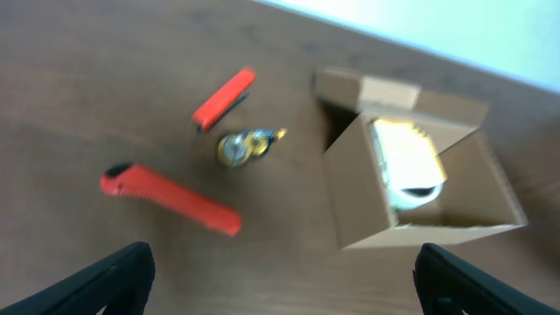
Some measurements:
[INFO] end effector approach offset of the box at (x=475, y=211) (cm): 23
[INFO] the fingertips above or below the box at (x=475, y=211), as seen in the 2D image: below
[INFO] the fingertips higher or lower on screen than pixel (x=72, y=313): higher
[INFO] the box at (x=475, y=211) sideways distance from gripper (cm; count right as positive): 26
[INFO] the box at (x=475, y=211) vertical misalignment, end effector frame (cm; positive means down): 16
